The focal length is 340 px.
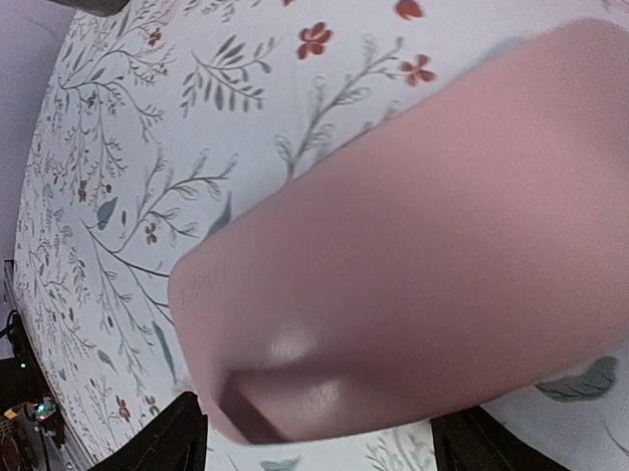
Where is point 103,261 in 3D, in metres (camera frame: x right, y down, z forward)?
(-0.139, 0.017, 0.197)

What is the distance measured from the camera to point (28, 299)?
1.040ft

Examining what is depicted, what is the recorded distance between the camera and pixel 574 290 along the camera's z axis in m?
0.054

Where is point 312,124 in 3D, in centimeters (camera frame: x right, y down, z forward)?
(-0.1, -4.0, 12.0)

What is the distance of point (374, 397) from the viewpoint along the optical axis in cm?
7.4

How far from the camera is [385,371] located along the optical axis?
0.240 feet

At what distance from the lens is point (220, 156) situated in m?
0.142

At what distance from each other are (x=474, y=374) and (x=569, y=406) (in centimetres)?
4.8

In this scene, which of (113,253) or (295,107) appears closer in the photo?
(295,107)

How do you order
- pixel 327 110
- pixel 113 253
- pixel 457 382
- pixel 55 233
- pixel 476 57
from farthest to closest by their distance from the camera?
pixel 55 233 → pixel 113 253 → pixel 327 110 → pixel 476 57 → pixel 457 382

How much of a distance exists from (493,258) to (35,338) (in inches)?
18.34

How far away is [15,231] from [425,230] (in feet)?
1.763

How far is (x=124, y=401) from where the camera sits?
191 millimetres

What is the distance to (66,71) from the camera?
0.890 feet

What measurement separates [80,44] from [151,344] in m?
0.311

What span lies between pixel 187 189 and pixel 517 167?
0.137 metres

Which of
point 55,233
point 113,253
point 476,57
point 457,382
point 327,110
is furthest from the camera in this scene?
point 55,233

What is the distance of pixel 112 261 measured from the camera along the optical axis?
19.1cm

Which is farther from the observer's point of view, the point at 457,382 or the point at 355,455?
the point at 355,455

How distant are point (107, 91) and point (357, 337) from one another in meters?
0.247

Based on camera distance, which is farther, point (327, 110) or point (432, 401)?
point (327, 110)

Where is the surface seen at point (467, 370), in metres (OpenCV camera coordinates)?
(0.033, 0.029, 0.065)

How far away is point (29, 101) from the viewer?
0.347 m
